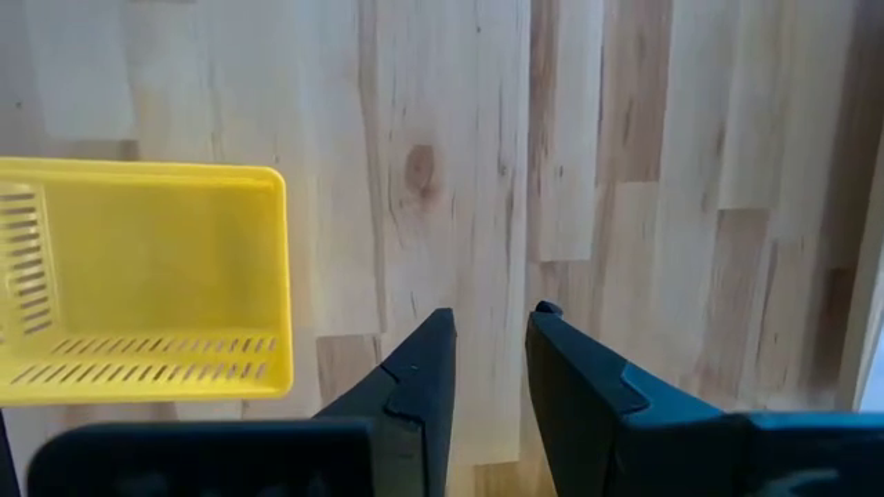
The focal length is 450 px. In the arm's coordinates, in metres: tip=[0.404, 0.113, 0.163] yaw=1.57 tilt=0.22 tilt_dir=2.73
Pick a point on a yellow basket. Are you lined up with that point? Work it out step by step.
Yellow basket: at (145, 318)
Spot straight below the gripper: (443, 236)
Gap right in the picture ≈ -0.175 m
Gap up in the picture ≈ -0.046 m
Picture right, in the arm's axes = (cos(yaw), sin(yaw)) = (cos(1.57), sin(1.57)) = (0.001, 1.000)
Picture up, in the arm's axes = (-sin(yaw), cos(yaw)) = (-1.000, 0.001)
Move = gap right × picture right + gap up × picture up = -0.175 × (0.001, 1.000) + (-0.046) × (-1.000, 0.001) = (0.046, -0.175) m
Goal = tip + move = (0.404, 0.113) + (0.046, -0.175) = (0.450, -0.062) m
Length of the move = √(0.046² + (-0.175)²) = 0.181 m
Lined up (within 0.02 m)? 0.181 ≥ 0.02, so no
